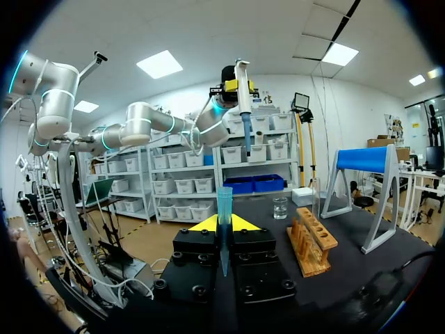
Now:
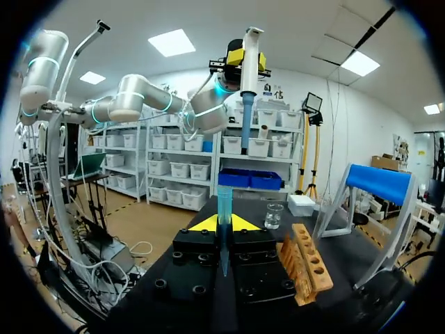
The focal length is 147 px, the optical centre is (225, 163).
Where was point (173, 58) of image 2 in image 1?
[162, 79]
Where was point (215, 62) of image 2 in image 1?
[214, 89]
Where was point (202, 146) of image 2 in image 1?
[203, 160]
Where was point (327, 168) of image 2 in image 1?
[326, 161]
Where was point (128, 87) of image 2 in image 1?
[135, 114]
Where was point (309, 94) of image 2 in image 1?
[296, 94]
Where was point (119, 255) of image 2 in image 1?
[141, 272]
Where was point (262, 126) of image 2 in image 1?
[257, 133]
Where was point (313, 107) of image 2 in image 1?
[302, 106]
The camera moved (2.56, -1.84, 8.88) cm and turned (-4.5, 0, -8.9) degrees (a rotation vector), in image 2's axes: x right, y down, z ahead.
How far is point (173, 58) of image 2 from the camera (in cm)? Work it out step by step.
In image 1: (162, 79)
Lens distortion: too large to triangulate
Depth by eye ≈ 208.7 cm
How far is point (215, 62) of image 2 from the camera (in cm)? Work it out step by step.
In image 1: (214, 89)
Lens distortion: too large to triangulate
Depth by eye ≈ 25.8 cm
